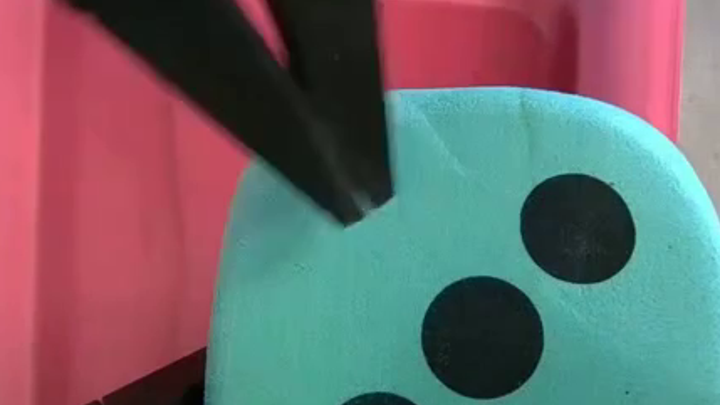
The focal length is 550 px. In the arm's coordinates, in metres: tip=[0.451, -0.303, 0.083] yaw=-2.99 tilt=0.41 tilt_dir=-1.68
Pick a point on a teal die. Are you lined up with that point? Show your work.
Teal die: pixel (474, 330)
Spot straight below the gripper: (474, 361)
Gap right in the image ≈ -0.008 m
Gap up in the image ≈ 0.009 m
Image right, in the arm's axes = (cos(yaw), sin(yaw)) = (cos(-2.99), sin(-2.99)) = (-0.989, -0.151)
Image up, in the arm's axes = (-sin(yaw), cos(yaw)) = (0.151, -0.989)
Move = gap right * image right + gap up * image up = -0.008 * (-0.989, -0.151) + 0.009 * (0.151, -0.989) = (0.009, -0.008) m
Target = tip + move = (0.451, -0.303) + (0.009, -0.008) = (0.460, -0.311) m
Length of the move = sqrt(0.009^2 + (-0.008)^2) = 0.012 m
Lined up (within 0.02 m)? 0.012 < 0.02, so yes
